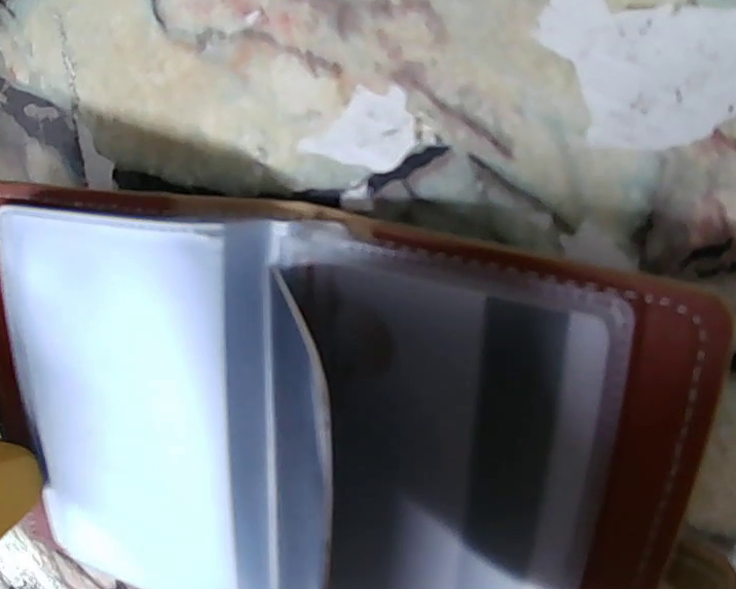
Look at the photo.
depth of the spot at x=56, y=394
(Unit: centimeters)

Approximately 14.2 cm.

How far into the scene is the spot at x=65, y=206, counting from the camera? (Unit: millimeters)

Approximately 129 mm.

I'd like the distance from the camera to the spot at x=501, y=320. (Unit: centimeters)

Approximately 9.6 cm.

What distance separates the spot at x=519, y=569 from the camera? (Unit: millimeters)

Approximately 105 mm.

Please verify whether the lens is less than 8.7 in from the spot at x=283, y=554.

Yes.

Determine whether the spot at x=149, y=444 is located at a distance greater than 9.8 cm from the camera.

Yes.

